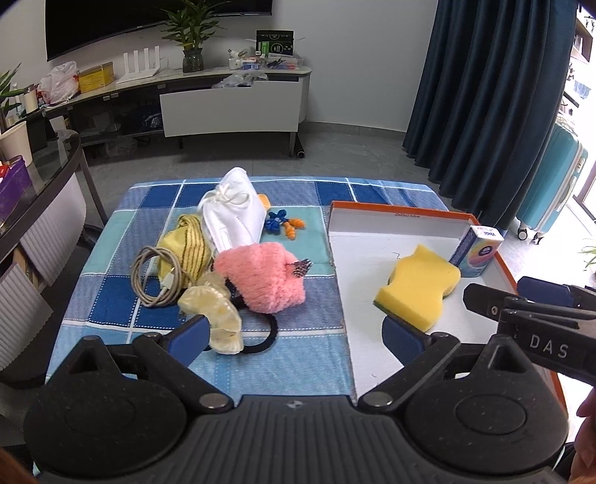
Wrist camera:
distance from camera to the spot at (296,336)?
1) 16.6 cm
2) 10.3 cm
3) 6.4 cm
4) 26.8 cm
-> 4
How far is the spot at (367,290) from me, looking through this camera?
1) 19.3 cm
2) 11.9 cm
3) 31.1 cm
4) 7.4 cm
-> 3
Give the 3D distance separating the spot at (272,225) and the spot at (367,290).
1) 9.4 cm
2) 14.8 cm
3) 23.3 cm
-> 2
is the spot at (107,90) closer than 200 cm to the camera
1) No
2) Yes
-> 2
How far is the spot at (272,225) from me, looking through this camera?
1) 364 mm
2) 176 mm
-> 1
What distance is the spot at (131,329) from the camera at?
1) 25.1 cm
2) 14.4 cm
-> 1
